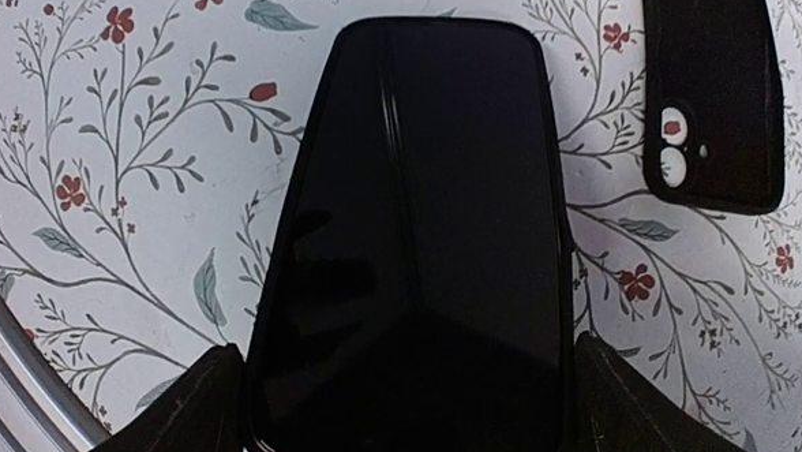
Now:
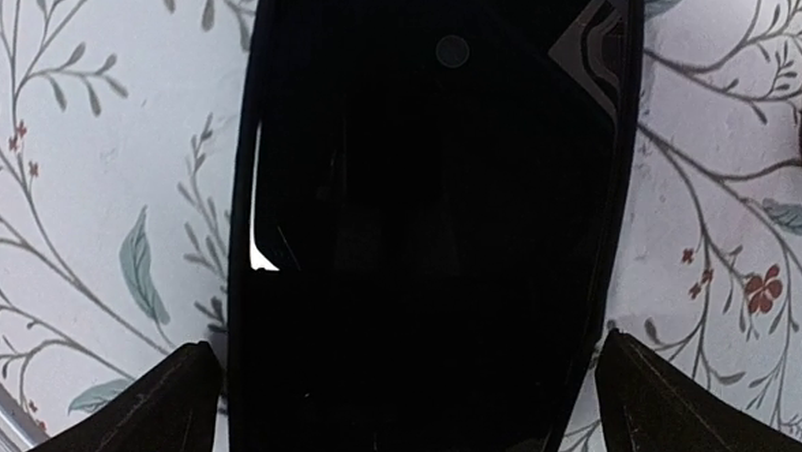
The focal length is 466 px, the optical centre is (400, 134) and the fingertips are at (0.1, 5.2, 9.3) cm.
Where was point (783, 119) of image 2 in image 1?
[626, 164]
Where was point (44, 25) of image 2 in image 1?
[141, 136]
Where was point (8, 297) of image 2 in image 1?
[98, 321]
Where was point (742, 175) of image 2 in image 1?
[597, 204]
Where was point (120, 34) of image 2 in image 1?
[197, 144]
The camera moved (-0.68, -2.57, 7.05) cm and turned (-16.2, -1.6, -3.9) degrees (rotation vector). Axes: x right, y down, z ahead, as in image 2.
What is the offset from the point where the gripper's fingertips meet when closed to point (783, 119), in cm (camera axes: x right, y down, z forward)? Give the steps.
In image 1: (626, 164)
Lens distortion: too large to triangulate
Estimated depth ≈ 9.5 cm
Right of the camera ≈ 10.2 cm
Down from the camera ≈ -0.4 cm
Offset = (right, down, depth) − fingertips = (10.2, -0.4, 9.5) − (0.1, 5.2, 9.3) = (10.1, -5.6, 0.2) cm
Between the fingers? no
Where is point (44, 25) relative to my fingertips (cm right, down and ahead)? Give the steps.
In image 1: (141, 136)
Lens distortion: too large to triangulate
Estimated depth ≈ 9.3 cm
Right of the camera ≈ -9.1 cm
Down from the camera ≈ -2.8 cm
Offset = (right, down, depth) − fingertips = (-9.1, -2.8, 9.3) − (0.1, 5.2, 9.3) = (-9.2, -8.0, 0.0) cm
Between the fingers? no
